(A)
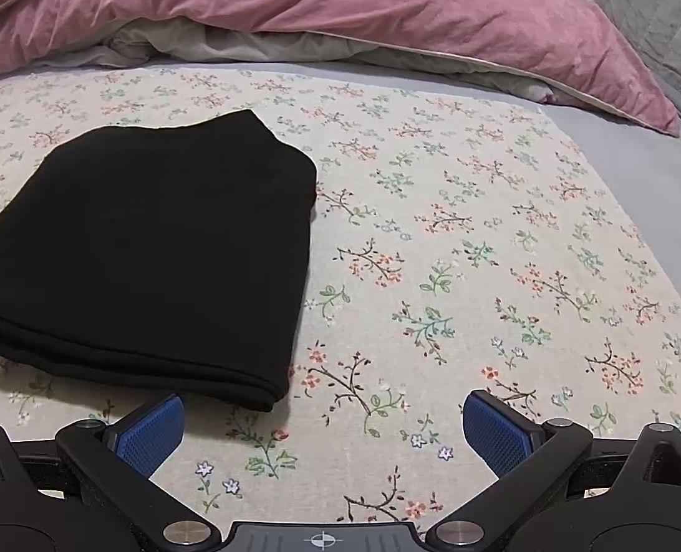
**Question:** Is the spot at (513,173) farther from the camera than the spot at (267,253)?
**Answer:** Yes.

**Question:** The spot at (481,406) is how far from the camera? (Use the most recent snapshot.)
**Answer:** Approximately 113 millimeters.

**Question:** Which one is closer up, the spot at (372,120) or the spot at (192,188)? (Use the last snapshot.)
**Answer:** The spot at (192,188).

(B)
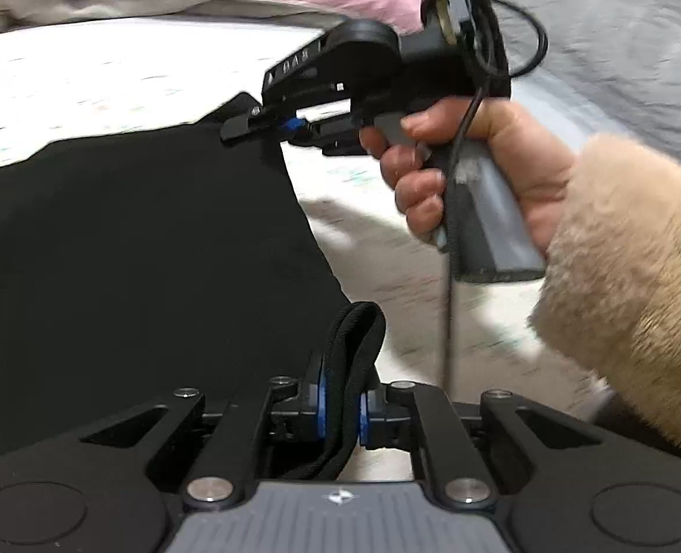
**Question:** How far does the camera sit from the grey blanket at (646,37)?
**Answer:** Approximately 677 millimeters.

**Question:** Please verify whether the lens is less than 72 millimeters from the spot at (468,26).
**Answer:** No.

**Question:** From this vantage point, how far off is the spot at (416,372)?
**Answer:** Approximately 244 millimeters.

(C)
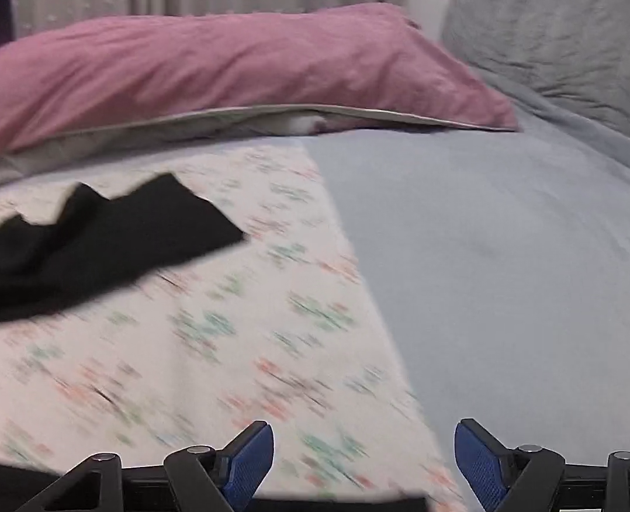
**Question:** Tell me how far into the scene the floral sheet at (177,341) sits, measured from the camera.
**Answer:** Approximately 267 millimeters.

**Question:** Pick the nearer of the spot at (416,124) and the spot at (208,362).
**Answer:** The spot at (208,362).

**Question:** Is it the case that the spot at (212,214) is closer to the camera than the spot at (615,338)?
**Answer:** No.

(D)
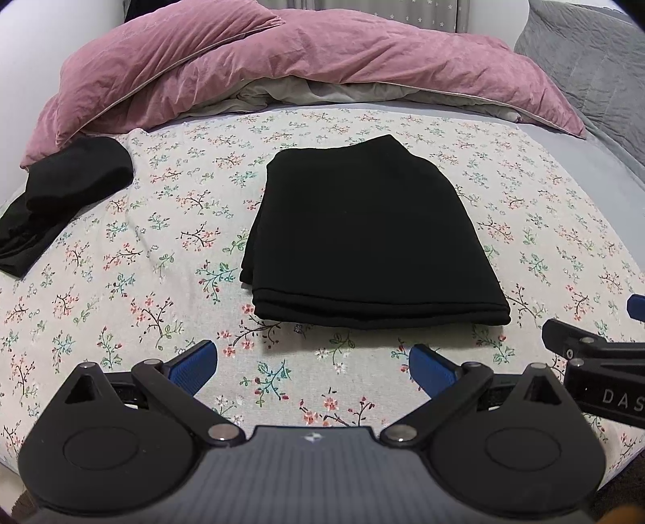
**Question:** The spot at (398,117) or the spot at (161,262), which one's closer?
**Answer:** The spot at (161,262).

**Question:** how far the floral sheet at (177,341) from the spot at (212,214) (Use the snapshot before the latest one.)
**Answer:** Approximately 172 millimeters.

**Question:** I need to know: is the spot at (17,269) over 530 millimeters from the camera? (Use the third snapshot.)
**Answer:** No.

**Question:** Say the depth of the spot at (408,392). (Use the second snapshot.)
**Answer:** Approximately 103 millimeters.

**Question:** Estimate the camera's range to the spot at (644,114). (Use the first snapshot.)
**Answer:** Approximately 766 millimeters.

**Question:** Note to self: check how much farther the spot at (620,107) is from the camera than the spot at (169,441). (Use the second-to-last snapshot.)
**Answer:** Approximately 402 millimeters.

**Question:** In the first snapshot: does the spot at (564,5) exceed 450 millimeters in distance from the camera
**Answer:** Yes.

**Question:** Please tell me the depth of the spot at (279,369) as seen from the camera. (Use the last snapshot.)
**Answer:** Approximately 233 millimeters.

